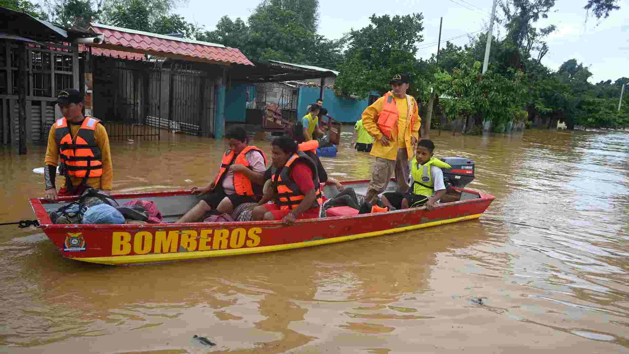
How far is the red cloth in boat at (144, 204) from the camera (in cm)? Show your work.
Edges: (134, 199), (160, 222)
True size ≈ 36.2 cm
Apparent size = √((160 − 134)² + (222 − 199)²) = 35 px
Focal length ≈ 470 px
Distance = focal length × true size / apparent size = 470 × 36.2 / 35 = 486.1 cm
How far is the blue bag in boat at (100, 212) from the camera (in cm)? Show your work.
Edges: (81, 217), (124, 217)
True size ≈ 36.8 cm
Apparent size = 124 − 81 = 43 px
Distance = focal length × true size / apparent size = 470 × 36.8 / 43 = 402.2 cm
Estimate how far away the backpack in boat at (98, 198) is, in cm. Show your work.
Edges: (78, 201), (115, 199)
True size ≈ 34.7 cm
Apparent size = √((115 − 78)² + (201 − 199)²) = 37 px
Distance = focal length × true size / apparent size = 470 × 34.7 / 37 = 440.8 cm
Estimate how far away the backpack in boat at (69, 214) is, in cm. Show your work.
Edges: (50, 213), (83, 212)
True size ≈ 30.3 cm
Apparent size = √((83 − 50)² + (213 − 212)²) = 33 px
Distance = focal length × true size / apparent size = 470 × 30.3 / 33 = 431.5 cm
